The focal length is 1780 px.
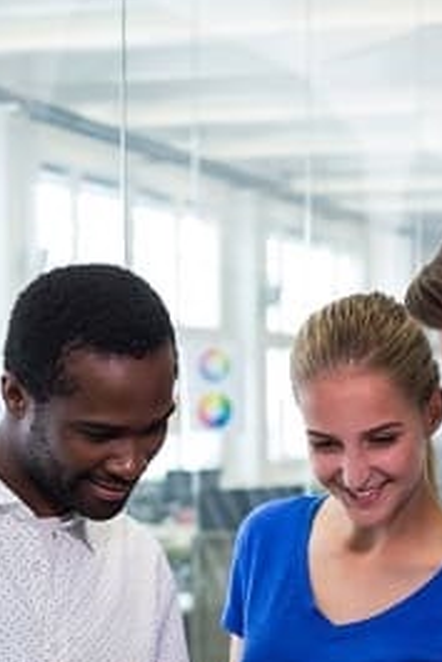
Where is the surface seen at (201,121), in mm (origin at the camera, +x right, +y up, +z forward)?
(-36, 372, 3226)

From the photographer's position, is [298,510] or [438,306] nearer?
[438,306]

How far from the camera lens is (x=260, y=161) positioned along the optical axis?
11.9 feet

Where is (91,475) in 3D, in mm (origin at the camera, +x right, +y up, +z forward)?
(-118, -131, 1607)

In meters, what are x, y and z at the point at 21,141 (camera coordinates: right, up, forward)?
(-0.26, 0.25, 2.39)

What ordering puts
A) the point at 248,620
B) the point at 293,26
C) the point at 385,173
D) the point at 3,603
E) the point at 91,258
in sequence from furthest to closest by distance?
the point at 385,173, the point at 293,26, the point at 91,258, the point at 248,620, the point at 3,603

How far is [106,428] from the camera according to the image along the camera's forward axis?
5.29 feet

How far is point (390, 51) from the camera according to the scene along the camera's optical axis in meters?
4.17

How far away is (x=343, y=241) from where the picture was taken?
403cm

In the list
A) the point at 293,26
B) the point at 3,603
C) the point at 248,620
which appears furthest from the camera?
the point at 293,26

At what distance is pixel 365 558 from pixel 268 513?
0.67ft

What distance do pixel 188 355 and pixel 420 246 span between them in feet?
5.05

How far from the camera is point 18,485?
1631 mm

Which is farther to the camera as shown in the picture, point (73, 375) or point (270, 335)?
point (270, 335)

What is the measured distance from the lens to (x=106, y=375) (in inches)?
63.7

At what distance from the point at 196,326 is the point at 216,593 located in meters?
0.53

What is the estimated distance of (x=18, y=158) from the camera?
2.38 metres

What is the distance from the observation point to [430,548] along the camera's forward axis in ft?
6.83

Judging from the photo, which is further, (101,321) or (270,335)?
(270,335)

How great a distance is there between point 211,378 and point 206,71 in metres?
0.56

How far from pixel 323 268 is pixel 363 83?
1.43 feet

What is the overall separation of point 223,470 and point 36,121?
1.16 m

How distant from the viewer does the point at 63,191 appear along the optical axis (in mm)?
2540
